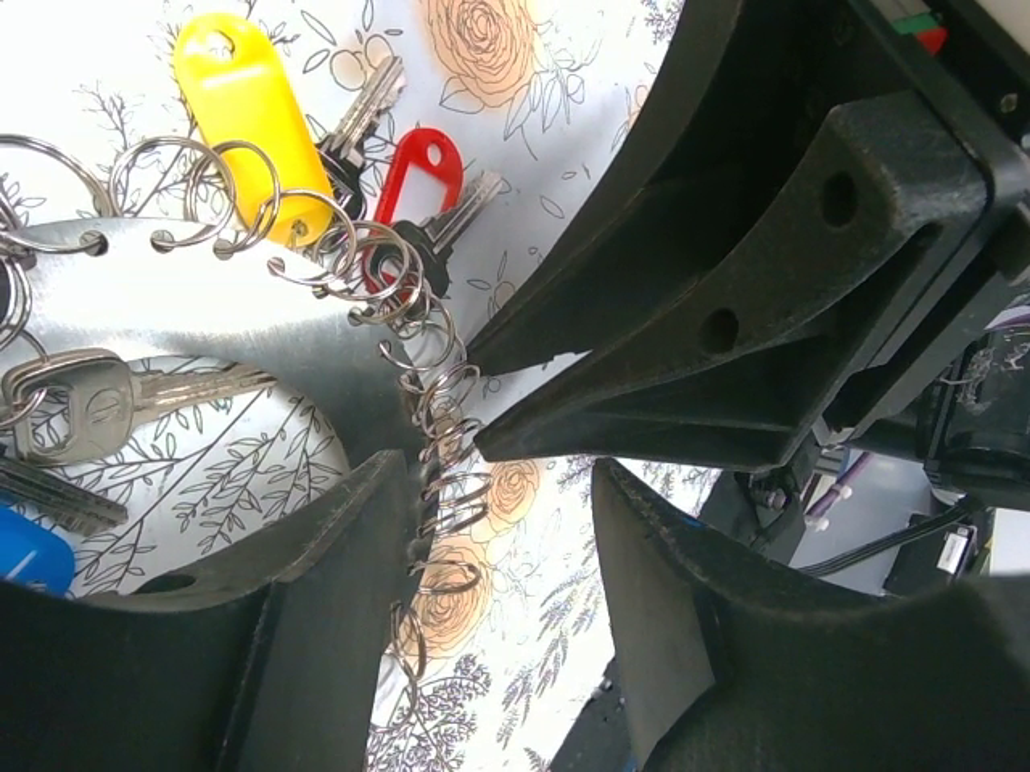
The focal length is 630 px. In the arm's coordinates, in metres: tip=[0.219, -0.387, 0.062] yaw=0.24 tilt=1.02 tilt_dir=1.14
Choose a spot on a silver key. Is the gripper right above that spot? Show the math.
Silver key: pixel (113, 401)
Where the gripper would land: (401, 442)
Gap right in the image ≈ -0.068 m
Gap up in the image ≈ 0.019 m
Image right, in the arm's axes = (cos(yaw), sin(yaw)) = (cos(0.24), sin(0.24)) = (0.971, 0.238)
Image up, in the arm's axes = (-sin(yaw), cos(yaw)) = (-0.238, 0.971)
Move = gap right · image right + gap up · image up = -0.068 · (0.971, 0.238) + 0.019 · (-0.238, 0.971) = (-0.071, 0.002) m
Goal = tip + move = (0.219, -0.387) + (-0.071, 0.002) = (0.148, -0.385) m
Length of the move = √((-0.071)² + 0.002²) = 0.071 m
Lined up (within 0.02 m)? 0.071 ≥ 0.02, so no
